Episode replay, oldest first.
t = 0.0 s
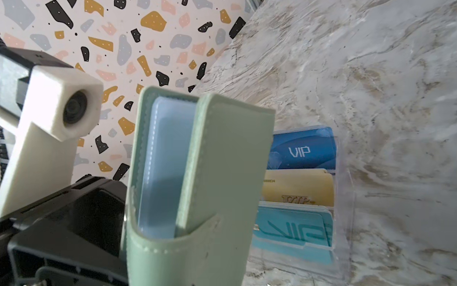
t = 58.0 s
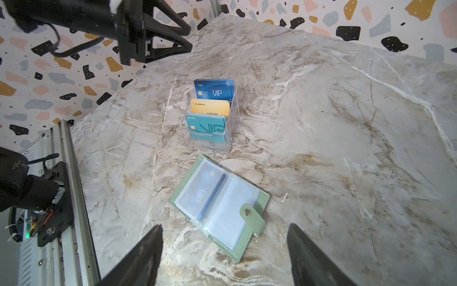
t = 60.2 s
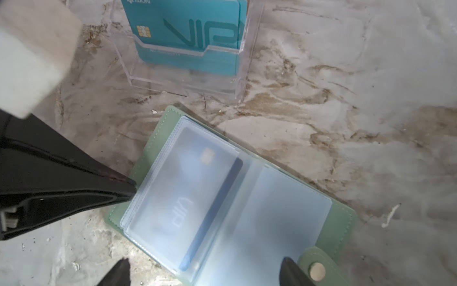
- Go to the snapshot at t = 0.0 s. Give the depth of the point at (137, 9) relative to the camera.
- ~566 mm
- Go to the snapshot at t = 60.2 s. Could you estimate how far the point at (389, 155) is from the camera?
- ~168 mm
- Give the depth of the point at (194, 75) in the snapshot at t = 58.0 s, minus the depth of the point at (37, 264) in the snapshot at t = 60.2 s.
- 332 mm
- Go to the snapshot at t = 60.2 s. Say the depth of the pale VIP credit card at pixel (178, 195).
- ~161 mm
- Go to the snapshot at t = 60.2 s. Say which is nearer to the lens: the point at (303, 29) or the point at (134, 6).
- the point at (134, 6)
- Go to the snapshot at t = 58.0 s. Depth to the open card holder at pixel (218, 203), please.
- ~272 mm
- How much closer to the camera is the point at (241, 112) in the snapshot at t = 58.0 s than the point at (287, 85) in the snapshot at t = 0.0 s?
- 72 mm
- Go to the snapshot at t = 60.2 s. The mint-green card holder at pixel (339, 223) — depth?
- ~154 mm
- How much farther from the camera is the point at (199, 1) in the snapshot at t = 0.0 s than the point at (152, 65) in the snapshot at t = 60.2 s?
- 448 mm
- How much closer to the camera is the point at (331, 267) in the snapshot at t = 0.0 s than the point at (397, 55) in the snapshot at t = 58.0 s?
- 81 mm
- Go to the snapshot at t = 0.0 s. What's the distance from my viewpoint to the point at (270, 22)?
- ~597 mm
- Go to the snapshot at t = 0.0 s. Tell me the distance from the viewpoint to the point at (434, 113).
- ~304 mm
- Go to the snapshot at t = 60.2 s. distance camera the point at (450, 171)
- ~164 mm
